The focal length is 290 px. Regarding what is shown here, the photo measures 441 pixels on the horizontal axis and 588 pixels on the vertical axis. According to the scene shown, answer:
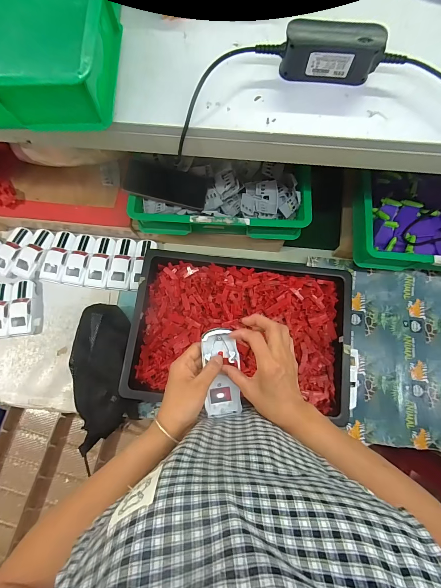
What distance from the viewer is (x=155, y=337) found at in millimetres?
634

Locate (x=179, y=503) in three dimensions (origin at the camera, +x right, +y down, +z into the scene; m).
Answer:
(-0.029, 0.150, 0.207)

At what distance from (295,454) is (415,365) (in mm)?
518

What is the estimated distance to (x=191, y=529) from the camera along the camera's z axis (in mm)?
190

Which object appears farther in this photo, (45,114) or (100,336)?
(100,336)

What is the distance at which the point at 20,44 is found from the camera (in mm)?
437

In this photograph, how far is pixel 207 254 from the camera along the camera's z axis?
75.1 centimetres

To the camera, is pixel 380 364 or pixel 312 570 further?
pixel 380 364

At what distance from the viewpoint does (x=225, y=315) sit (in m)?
0.616

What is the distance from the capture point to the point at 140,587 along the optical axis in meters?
0.165

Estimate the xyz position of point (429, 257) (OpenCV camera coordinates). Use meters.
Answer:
(0.416, -0.073, 0.576)

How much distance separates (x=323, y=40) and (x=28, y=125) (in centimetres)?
38.8

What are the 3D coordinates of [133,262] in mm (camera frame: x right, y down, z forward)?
(-213, -76, 711)

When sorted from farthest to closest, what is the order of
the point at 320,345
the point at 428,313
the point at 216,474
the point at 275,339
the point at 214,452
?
1. the point at 428,313
2. the point at 320,345
3. the point at 275,339
4. the point at 214,452
5. the point at 216,474

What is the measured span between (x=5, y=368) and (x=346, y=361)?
2.523 feet

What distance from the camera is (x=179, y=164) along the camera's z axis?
0.616 m

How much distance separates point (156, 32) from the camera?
0.428 metres

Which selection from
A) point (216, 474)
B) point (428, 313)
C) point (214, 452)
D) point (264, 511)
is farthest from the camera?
point (428, 313)

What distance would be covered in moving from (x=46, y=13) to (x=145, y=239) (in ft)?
1.374

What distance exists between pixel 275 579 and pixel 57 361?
2.205 ft

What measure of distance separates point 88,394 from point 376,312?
67.7cm

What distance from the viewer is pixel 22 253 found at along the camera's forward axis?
2.360ft

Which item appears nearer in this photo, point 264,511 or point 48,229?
point 264,511
